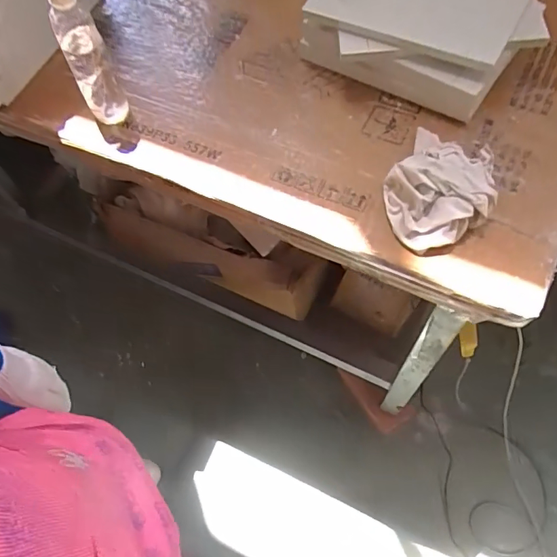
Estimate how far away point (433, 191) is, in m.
0.592
